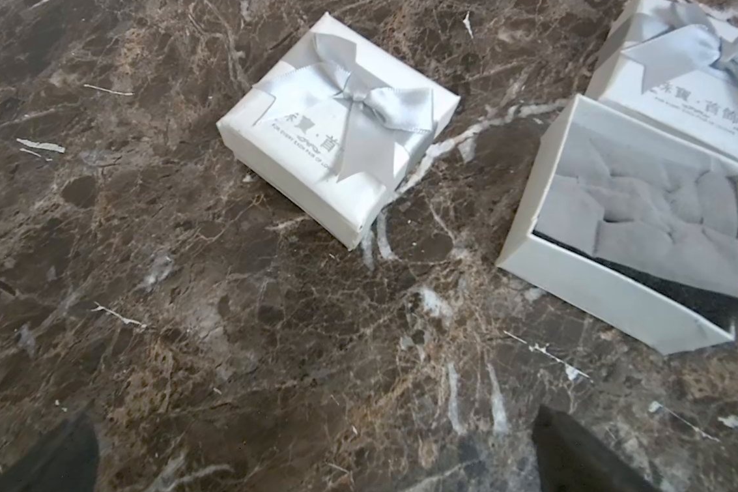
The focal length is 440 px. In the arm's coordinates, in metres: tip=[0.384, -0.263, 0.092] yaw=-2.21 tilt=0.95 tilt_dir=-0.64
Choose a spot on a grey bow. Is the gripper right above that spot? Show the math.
Grey bow: at (387, 110)
Where the gripper would land: (315, 433)
Error right in the picture ≈ 0.029 m
Error up in the picture ≈ 0.108 m
Picture right, in the arm's axes = (cos(yaw), sin(yaw)) = (cos(-2.21), sin(-2.21)) = (-0.597, -0.803)
Picture up, in the arm's axes = (-sin(yaw), cos(yaw)) = (0.803, -0.597)
Move = error right × picture right + error up × picture up = 0.029 × (-0.597, -0.803) + 0.108 × (0.803, -0.597) = (0.069, -0.088) m
Goal = tip + move = (0.384, -0.263) + (0.069, -0.088) = (0.453, -0.351) m
Distance to move = √(0.069² + (-0.088)²) = 0.112 m
Lined up (within 0.02 m)? 0.112 ≥ 0.02, so no
